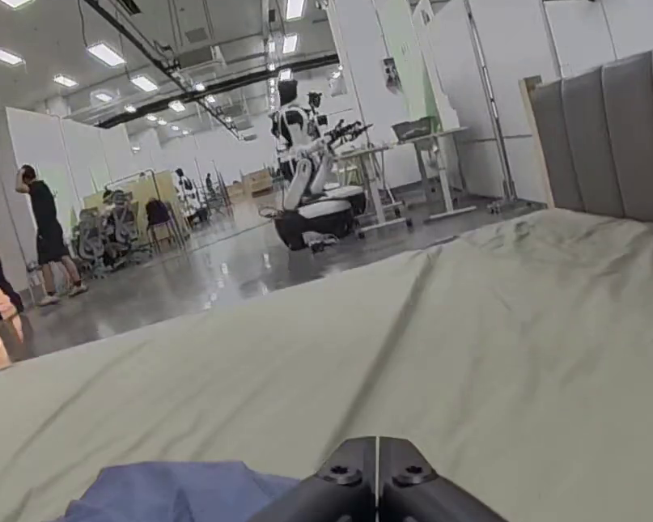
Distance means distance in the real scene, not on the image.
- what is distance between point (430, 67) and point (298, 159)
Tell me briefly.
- My estimate is 1.4 metres.
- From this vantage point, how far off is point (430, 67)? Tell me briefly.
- It's 3.6 metres away.
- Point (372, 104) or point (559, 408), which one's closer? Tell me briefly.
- Point (559, 408) is nearer the lens.
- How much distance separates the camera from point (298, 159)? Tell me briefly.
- I'd say 4.2 metres.
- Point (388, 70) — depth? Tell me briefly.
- I'd estimate 5.9 metres.
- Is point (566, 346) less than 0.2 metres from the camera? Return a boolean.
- False
